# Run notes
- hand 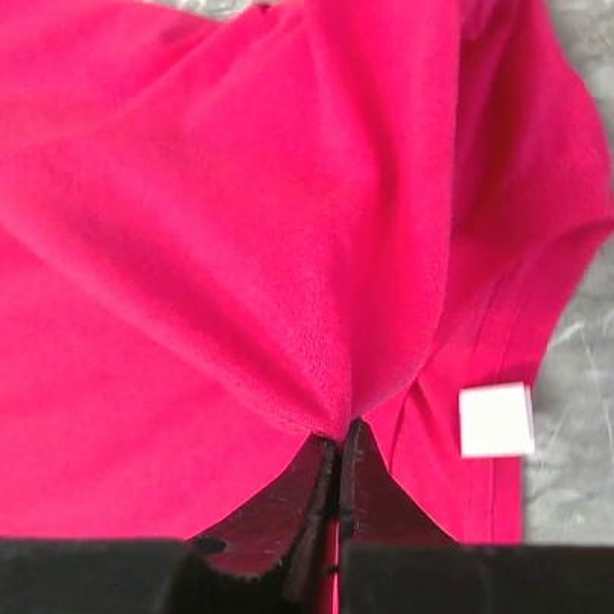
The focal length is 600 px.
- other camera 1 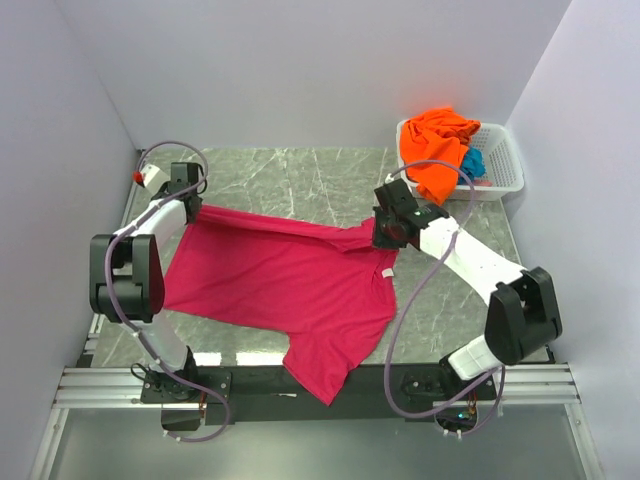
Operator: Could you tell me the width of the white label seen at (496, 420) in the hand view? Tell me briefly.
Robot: For the white label seen at (496, 420) in the hand view, the width is 28 mm.
